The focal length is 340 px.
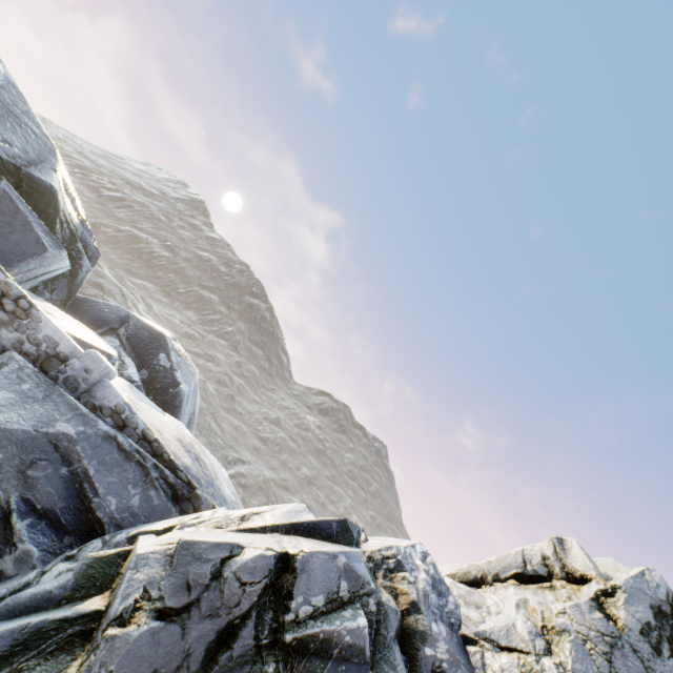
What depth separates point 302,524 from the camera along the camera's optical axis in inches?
212

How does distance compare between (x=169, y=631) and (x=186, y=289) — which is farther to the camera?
(x=186, y=289)

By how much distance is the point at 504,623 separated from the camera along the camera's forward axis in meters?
4.59

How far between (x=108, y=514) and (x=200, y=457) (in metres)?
7.59

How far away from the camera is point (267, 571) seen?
407 centimetres

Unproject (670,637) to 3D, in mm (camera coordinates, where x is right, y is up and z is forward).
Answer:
(4438, -4004, 4473)

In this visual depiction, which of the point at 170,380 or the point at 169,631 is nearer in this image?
the point at 169,631

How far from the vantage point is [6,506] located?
527cm

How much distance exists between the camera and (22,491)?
5426 millimetres

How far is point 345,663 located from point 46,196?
16.6 m

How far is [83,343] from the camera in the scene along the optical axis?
35.5 ft

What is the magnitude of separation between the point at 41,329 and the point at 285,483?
44.9m

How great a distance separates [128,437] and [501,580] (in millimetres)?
7941

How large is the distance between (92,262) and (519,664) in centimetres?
1955

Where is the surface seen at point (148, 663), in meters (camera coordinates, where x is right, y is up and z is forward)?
(-1.80, -3.13, 3.23)

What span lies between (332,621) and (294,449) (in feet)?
204

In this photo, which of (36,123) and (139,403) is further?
(36,123)

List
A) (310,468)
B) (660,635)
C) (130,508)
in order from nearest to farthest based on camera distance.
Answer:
(660,635) < (130,508) < (310,468)

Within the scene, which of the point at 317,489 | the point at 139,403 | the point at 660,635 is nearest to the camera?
the point at 660,635

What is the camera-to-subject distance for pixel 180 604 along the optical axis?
11.8 ft

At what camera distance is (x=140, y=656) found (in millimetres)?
3234

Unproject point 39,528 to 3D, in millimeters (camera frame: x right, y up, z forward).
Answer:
(-4773, -3083, 5406)

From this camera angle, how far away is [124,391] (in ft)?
38.3
